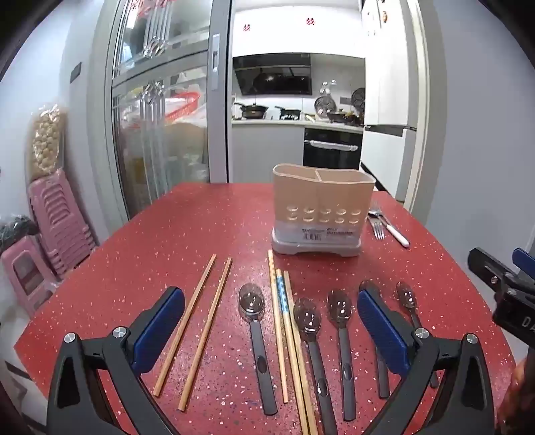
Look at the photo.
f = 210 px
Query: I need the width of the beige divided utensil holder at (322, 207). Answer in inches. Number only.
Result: 6.0
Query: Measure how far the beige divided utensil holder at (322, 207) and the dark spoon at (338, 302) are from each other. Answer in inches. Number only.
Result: 5.7
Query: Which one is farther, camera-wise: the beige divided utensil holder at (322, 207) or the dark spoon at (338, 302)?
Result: beige divided utensil holder
